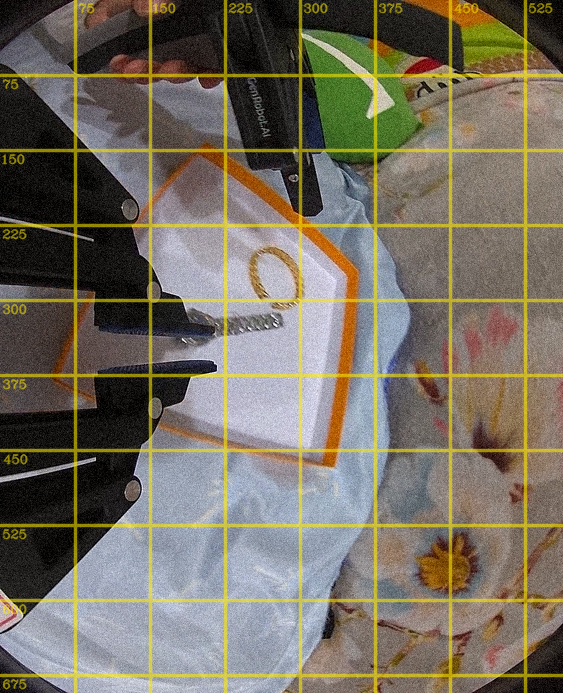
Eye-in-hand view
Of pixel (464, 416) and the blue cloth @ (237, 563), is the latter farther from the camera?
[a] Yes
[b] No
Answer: b
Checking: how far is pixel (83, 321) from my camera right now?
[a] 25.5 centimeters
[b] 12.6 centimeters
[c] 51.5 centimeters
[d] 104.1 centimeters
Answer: b
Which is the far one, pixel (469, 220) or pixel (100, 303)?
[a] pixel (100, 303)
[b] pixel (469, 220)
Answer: b
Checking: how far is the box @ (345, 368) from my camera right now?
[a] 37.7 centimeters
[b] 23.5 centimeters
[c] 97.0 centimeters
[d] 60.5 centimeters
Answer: b
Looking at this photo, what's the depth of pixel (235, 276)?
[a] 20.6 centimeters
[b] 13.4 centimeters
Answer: a
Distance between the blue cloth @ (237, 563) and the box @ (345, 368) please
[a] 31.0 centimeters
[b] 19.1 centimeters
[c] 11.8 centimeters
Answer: b
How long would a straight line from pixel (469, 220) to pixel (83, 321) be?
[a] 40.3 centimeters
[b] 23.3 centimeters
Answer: a
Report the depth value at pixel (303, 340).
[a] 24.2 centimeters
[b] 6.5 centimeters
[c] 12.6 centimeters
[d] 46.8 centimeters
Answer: a
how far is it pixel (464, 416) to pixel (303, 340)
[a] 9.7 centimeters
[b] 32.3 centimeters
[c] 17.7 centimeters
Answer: c
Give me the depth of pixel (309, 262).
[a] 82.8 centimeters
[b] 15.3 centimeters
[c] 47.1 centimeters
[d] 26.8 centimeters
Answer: d
